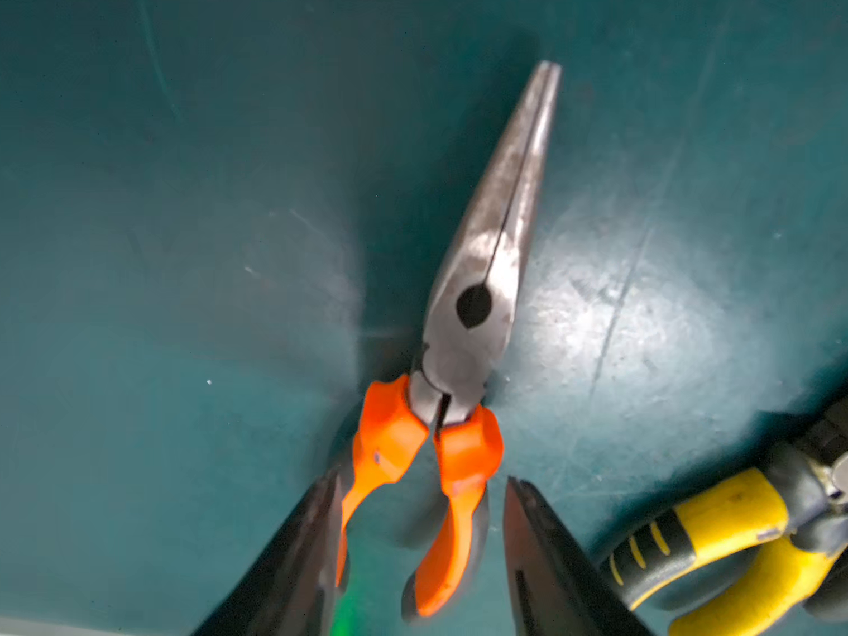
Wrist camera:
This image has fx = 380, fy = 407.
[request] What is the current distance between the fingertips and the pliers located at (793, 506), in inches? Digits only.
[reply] 4.0
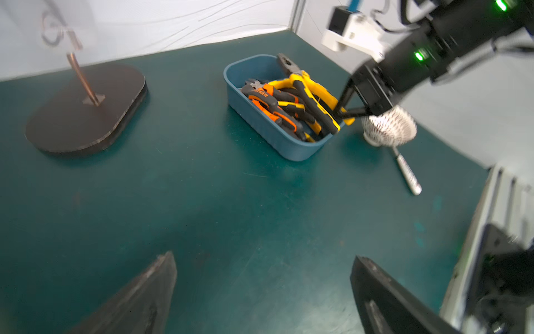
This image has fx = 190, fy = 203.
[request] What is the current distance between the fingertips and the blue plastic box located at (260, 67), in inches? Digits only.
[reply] 16.8
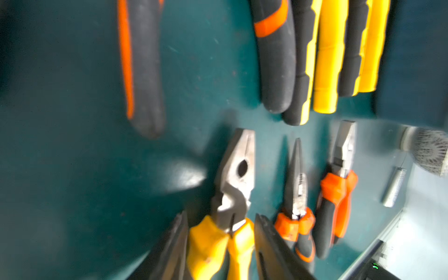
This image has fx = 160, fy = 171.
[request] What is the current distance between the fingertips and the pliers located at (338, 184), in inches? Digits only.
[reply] 5.7
